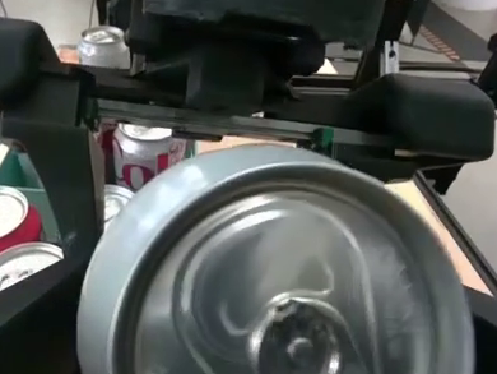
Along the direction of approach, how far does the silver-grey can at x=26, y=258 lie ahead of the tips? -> 12.3 cm
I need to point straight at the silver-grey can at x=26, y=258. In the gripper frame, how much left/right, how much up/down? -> 11.2 cm to the left, 6.3 cm down
